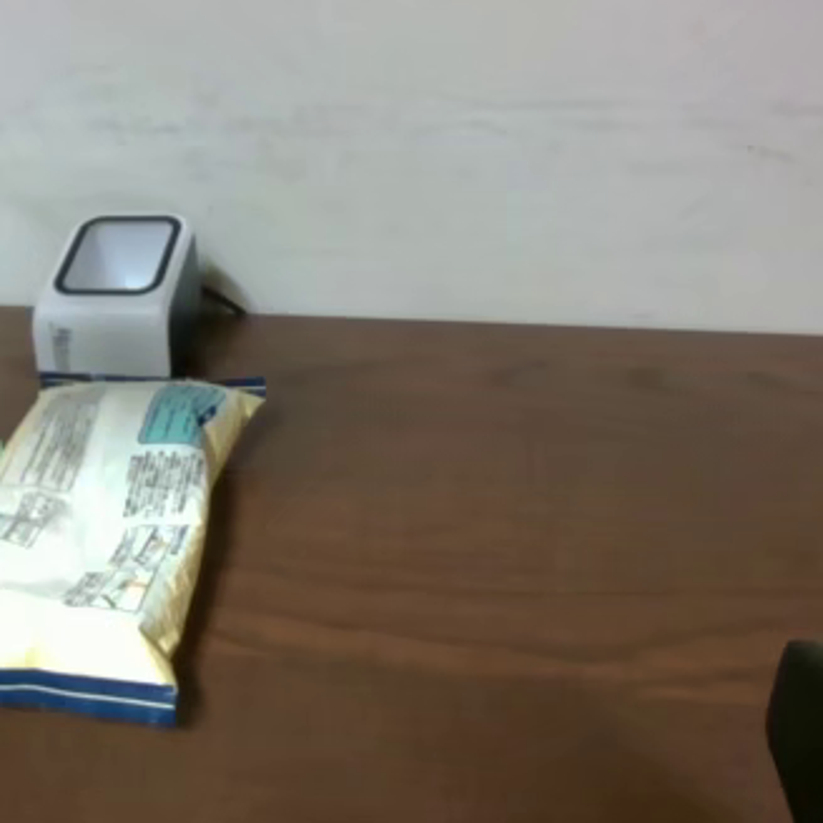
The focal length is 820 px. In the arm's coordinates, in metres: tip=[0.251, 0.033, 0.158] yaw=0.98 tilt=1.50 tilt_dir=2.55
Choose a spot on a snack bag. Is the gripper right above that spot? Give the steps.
Snack bag: pixel (36, 613)
Where the gripper would land: below the image
Error right in the image ≈ -0.116 m
Error up in the image ≈ 0.163 m
Image right, in the arm's axes = (cos(yaw), sin(yaw)) = (cos(0.98), sin(0.98)) = (0.557, 0.830)
Image up, in the arm's axes = (-sin(yaw), cos(yaw)) = (-0.830, 0.557)
Move = error right × image right + error up × image up = -0.116 × (0.557, 0.830) + 0.163 × (-0.830, 0.557) = (-0.200, -0.005) m
Goal = tip + move = (0.251, 0.033) + (-0.200, -0.005) = (0.051, 0.028) m
Length of the move = √((-0.200)² + (-0.005)²) = 0.200 m
Lined up (within 0.02 m)? 0.200 ≥ 0.02, so no
